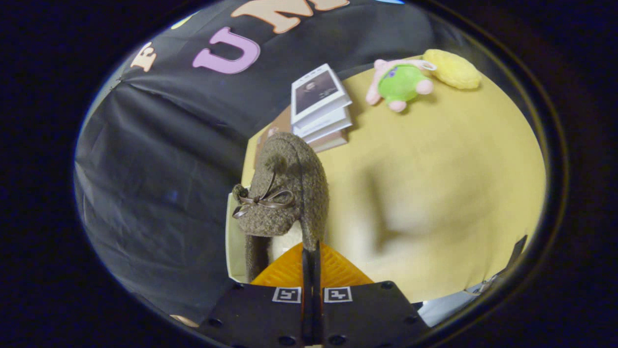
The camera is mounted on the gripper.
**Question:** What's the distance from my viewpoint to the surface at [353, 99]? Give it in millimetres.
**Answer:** Close to 475mm.

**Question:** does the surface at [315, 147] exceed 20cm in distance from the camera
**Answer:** Yes.

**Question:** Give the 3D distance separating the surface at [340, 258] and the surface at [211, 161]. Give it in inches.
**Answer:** I get 37.0in.

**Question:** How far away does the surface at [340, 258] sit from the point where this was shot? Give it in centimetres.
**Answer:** It's about 10.6cm away.

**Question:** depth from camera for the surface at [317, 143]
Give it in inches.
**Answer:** Estimated at 17.4in.

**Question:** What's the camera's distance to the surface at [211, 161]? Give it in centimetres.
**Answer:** Looks like 81.7cm.

